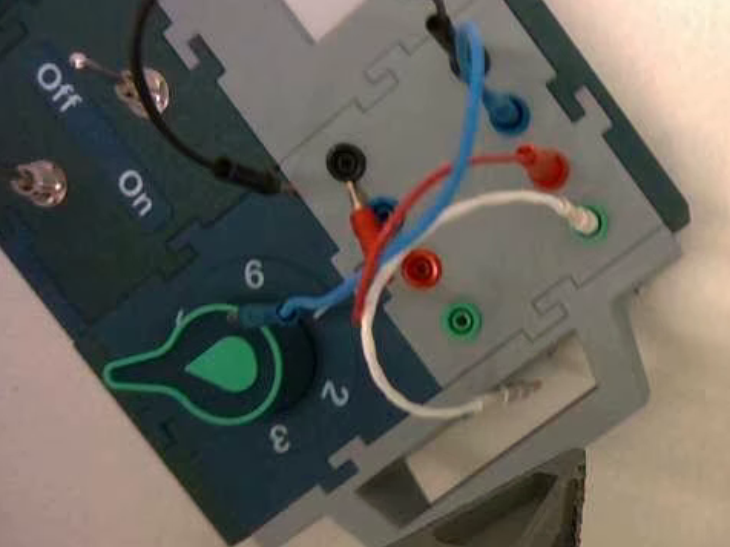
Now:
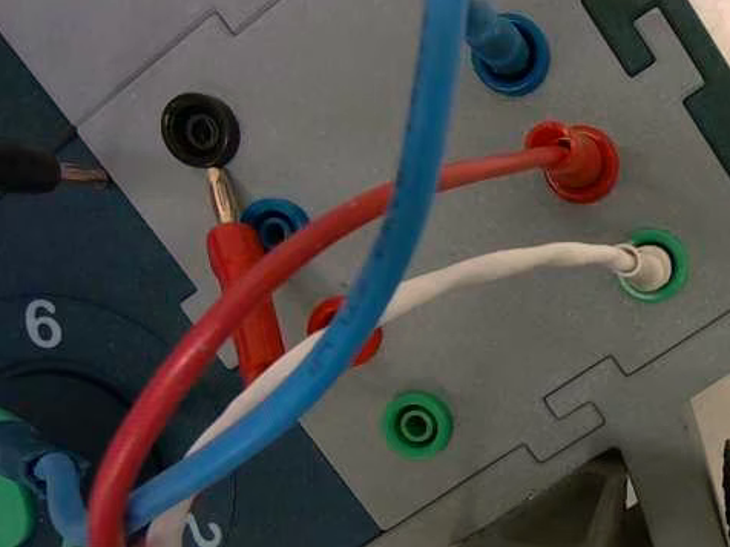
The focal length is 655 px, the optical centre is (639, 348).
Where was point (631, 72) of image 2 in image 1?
[572, 120]
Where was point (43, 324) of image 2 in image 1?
[254, 274]
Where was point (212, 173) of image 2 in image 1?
[350, 184]
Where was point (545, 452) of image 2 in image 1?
[534, 334]
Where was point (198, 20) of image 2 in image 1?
[345, 106]
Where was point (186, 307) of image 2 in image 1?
[334, 260]
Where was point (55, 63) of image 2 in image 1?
[271, 132]
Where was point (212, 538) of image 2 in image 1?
[343, 398]
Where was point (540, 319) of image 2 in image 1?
[529, 256]
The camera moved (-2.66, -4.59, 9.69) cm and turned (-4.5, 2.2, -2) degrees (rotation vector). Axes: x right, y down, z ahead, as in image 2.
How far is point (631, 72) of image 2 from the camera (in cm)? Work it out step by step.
Same point in image 1: (572, 120)
Lens distortion: small
Corrected for the turn = (572, 120) rotated by (4.5, -2.2, 2) degrees = (553, 57)
Parallax in x = 553 - 631 = -78 px
Pixels from centre = 553 - 639 = -86 px
Depth = (focal length × move right - pixels from centre × move ahead) / parallax = (655 × (-2.66) - (-86) × 9.69) / (-78) = (-1742.3 - (-833.34)) / (-78) = -908.96 / (-78) = 11.7 cm
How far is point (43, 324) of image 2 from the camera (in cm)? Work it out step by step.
Same point in image 1: (254, 274)
Lens distortion: too large to triangulate
Depth ≈ 13.4 cm
